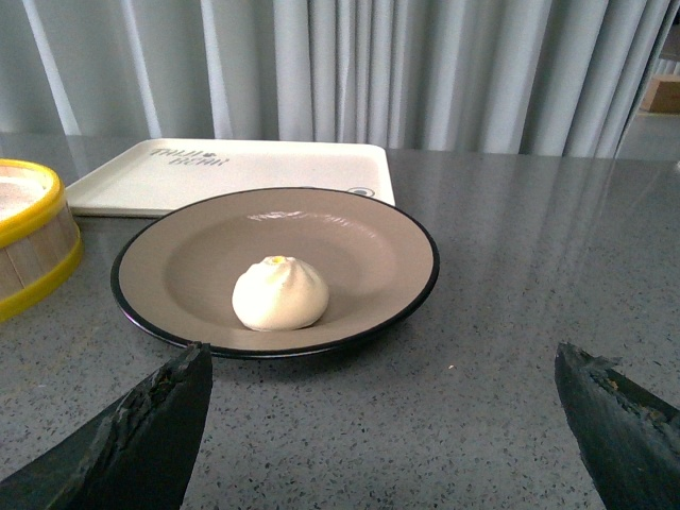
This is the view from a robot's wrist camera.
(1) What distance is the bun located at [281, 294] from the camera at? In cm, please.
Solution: 23.7
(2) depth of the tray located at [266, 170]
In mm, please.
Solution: 608
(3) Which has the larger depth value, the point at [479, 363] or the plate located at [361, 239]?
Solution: plate located at [361, 239]
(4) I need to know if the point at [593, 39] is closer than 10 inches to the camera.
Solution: no
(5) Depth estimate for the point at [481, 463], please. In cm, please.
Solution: 21.2
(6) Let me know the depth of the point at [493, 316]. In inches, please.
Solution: 12.6
